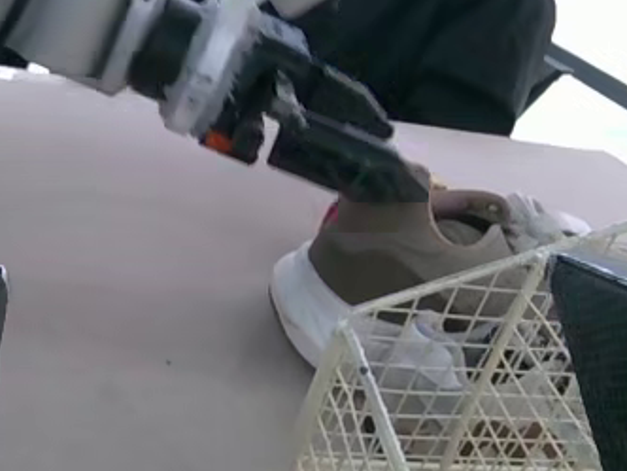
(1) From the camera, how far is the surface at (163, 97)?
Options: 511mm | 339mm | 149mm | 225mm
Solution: 339mm
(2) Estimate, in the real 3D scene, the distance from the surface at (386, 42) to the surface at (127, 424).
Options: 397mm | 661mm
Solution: 661mm
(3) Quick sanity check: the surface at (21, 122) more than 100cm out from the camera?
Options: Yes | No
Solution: No
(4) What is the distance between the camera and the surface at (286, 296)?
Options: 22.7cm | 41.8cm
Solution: 41.8cm
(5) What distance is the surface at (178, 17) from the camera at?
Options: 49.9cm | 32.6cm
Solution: 32.6cm
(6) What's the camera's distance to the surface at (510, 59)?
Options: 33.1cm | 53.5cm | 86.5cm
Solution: 86.5cm
